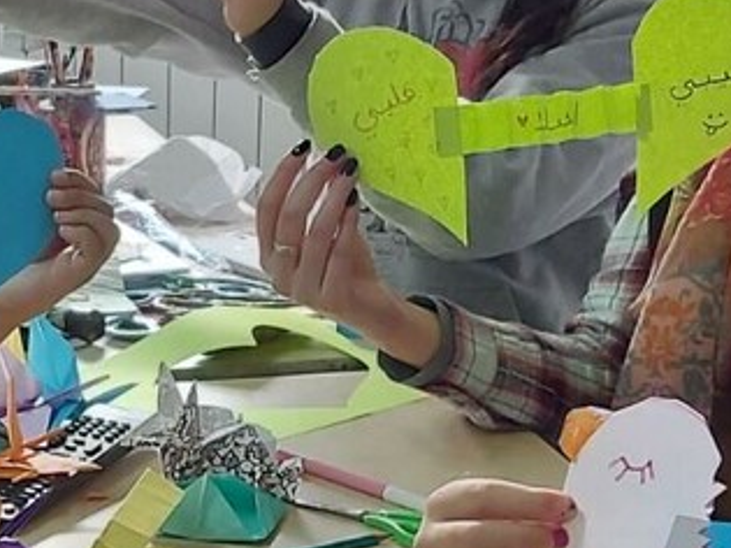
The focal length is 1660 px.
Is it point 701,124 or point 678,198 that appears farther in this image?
point 678,198

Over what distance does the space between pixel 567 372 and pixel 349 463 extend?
201 mm

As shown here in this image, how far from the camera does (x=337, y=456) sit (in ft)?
4.75

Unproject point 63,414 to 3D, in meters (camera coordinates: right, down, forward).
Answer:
(-0.27, 0.13, 1.48)

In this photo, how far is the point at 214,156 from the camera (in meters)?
2.45

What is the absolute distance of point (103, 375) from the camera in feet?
5.24

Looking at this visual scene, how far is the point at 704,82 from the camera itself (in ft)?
3.01

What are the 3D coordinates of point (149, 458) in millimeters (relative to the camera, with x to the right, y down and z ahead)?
(-182, 155, 1392)

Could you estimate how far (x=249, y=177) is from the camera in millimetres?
2491

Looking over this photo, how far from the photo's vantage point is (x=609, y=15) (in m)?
1.47

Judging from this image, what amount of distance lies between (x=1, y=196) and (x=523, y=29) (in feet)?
2.17

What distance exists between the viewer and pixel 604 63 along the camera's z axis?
4.62ft

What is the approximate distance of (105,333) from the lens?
172 cm

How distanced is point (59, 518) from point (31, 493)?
0.11 feet

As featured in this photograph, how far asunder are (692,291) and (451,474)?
0.26 metres

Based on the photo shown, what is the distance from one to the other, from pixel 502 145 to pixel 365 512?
0.47 metres

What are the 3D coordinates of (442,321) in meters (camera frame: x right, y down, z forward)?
(0.06, 0.04, 1.35)

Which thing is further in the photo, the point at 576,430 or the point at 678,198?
the point at 678,198

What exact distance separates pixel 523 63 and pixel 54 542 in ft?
1.84

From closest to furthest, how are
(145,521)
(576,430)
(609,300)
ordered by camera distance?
1. (576,430)
2. (145,521)
3. (609,300)

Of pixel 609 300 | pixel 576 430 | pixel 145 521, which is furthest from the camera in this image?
pixel 609 300

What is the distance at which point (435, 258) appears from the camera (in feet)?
5.22

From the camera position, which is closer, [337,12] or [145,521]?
[145,521]
